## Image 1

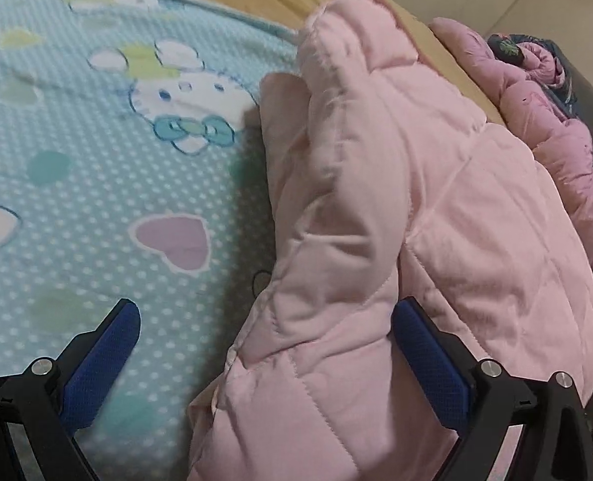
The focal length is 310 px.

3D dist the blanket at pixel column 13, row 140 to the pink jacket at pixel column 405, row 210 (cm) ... 18.2
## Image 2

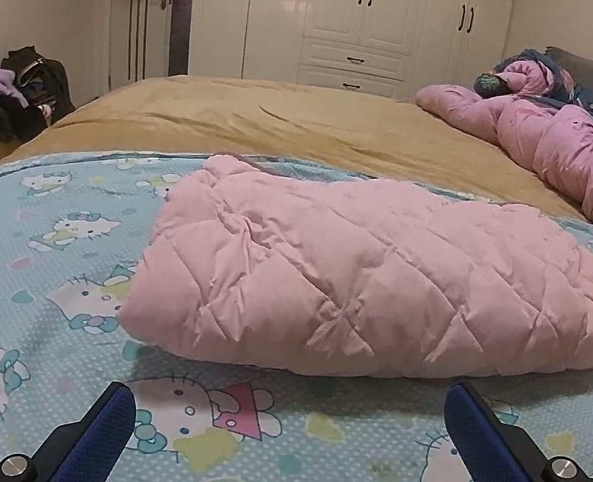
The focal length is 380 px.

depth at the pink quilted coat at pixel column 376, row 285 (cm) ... 27.5
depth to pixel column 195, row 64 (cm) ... 246.9
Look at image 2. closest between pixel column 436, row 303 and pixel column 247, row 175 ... pixel column 436, row 303
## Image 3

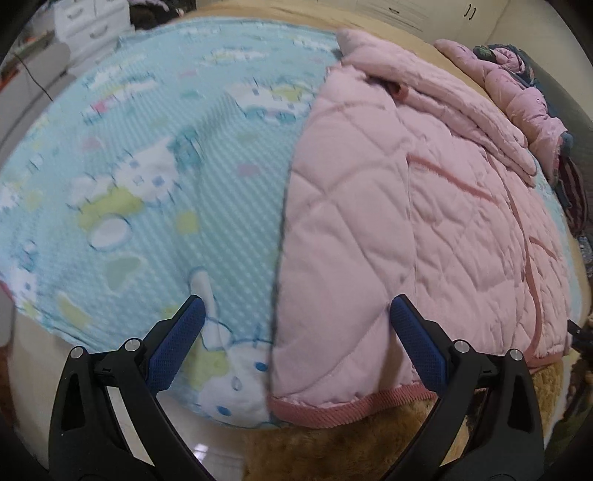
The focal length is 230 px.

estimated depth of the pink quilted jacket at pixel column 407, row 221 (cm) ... 14.2
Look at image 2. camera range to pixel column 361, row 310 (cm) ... 26.8
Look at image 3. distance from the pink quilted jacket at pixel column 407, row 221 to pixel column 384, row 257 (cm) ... 3.9
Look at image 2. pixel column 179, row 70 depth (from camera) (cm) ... 255.7
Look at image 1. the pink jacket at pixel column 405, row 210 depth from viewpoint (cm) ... 10.7
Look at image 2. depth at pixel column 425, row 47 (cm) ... 247.5
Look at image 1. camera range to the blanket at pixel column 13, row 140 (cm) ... 9.7
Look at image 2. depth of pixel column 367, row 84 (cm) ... 263.7
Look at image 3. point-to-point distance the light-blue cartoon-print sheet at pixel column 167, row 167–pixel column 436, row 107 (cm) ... 33.3
